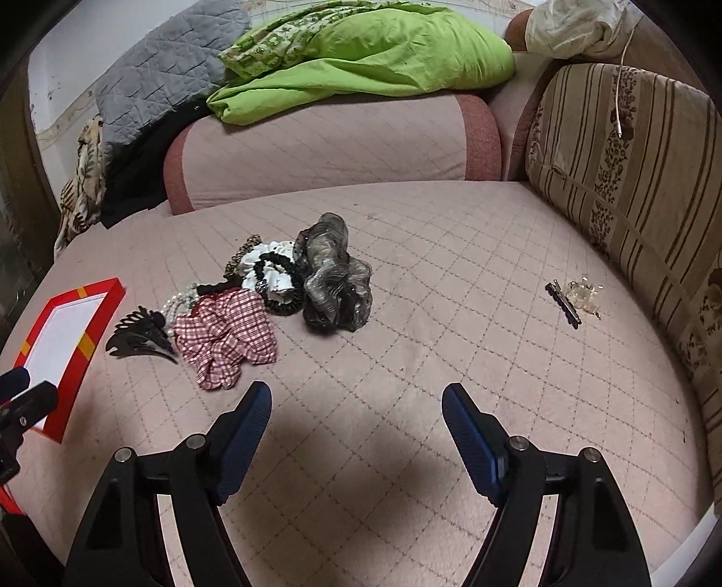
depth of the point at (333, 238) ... 213 millimetres.
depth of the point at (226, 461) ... 64 millimetres.
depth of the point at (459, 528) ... 126 millimetres.
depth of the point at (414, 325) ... 249 millimetres.
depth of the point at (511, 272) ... 288 millimetres.
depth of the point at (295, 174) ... 514 millimetres.
